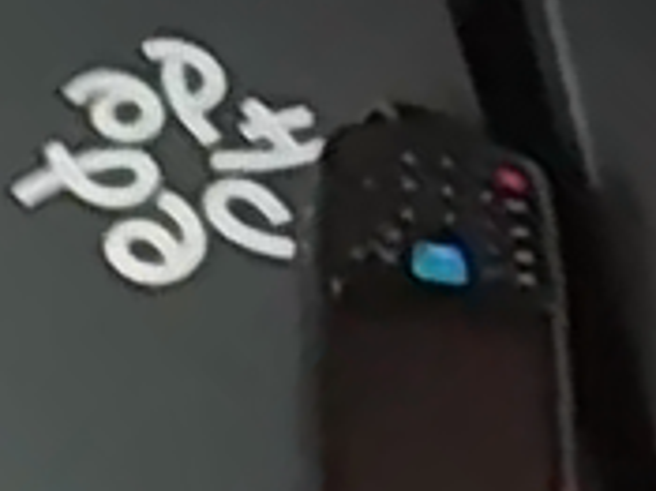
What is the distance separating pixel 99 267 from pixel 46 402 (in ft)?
0.137

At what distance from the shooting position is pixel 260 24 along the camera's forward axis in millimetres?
628

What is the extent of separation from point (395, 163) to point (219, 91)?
2.54 inches

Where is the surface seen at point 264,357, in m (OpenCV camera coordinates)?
(-0.017, 0.031, 0.599)

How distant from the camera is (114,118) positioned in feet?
2.010

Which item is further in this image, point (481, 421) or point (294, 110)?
point (294, 110)

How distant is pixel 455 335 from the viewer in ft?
1.837

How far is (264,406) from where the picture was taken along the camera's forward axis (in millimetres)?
602

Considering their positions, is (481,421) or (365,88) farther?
(365,88)

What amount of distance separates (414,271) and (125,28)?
12.3 centimetres

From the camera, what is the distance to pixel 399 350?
552 millimetres

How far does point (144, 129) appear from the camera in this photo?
2.003 feet

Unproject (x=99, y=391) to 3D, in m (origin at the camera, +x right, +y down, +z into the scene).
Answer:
(-0.064, 0.041, 0.605)

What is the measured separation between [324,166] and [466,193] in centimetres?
4.1

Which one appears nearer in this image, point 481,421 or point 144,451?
point 481,421

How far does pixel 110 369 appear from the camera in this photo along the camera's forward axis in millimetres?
604

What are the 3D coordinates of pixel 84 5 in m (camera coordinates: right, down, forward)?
(-0.070, -0.069, 0.629)

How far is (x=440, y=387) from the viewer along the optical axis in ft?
1.810

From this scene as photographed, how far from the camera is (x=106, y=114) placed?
614mm

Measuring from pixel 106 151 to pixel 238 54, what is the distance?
0.049m
